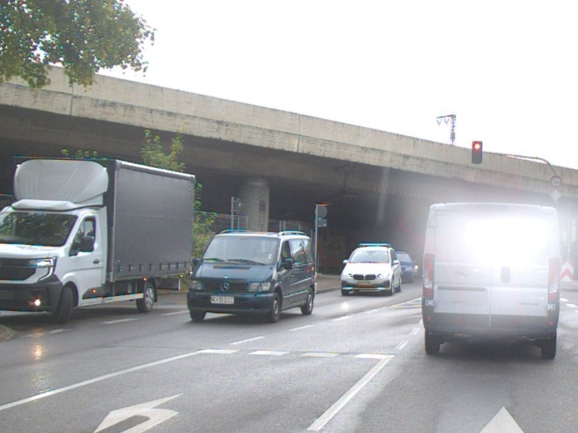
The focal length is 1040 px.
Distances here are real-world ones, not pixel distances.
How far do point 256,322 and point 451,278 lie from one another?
305 inches

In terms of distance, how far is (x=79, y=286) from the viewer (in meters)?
21.3

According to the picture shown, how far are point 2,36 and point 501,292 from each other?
12765 millimetres

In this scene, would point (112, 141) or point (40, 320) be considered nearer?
point (40, 320)

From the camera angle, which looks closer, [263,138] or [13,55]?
[13,55]

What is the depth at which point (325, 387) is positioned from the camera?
12125mm

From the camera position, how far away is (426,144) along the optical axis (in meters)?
55.2

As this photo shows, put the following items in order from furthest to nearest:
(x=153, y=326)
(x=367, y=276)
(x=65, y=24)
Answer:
(x=367, y=276) → (x=153, y=326) → (x=65, y=24)

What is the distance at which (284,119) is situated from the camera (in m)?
49.3

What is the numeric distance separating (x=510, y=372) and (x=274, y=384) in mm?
3377

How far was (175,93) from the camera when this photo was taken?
45677 millimetres

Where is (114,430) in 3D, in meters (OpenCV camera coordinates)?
(-1.52, 1.79, 9.31)

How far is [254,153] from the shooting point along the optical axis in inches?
1995

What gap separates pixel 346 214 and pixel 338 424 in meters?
65.6

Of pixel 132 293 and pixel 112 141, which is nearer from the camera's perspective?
pixel 132 293

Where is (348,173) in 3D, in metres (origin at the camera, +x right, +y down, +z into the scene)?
(3.12, -2.15, 54.85)

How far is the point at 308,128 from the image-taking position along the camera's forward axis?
50.2m

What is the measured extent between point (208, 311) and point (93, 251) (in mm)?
2634

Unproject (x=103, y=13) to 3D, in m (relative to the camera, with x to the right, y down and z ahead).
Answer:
(-3.40, -3.58, 20.08)

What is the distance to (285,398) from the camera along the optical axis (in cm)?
1116

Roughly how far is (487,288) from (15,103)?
30.1 metres

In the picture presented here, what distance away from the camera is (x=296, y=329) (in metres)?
20.4

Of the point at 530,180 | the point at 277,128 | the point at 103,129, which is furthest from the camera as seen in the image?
the point at 530,180
